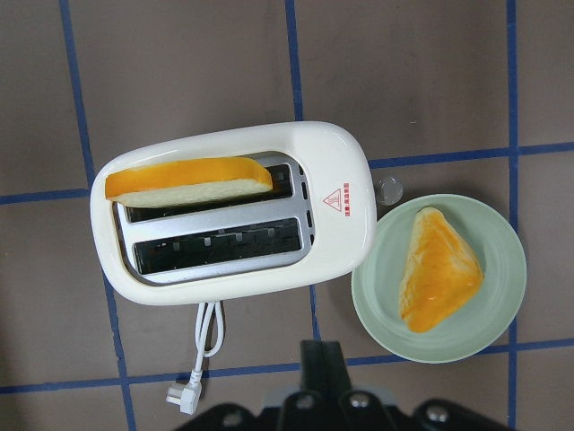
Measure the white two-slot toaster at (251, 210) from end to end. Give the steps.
Real span ~ 21.5 cm
Edges: (94, 236), (372, 191)
Span in the image = sqrt((372 - 94)**2 + (236 - 191)**2) = 282 px
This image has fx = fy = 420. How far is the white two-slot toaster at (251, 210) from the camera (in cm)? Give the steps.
Distance = focal length * real span / span in the image = 420 * 21.5 / 282 = 32.0 cm
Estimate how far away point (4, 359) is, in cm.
51.2
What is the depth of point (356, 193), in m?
0.310
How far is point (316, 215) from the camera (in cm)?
31.4
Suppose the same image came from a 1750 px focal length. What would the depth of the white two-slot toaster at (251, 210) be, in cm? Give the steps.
Distance = focal length * real span / span in the image = 1750 * 21.5 / 282 = 133.4 cm
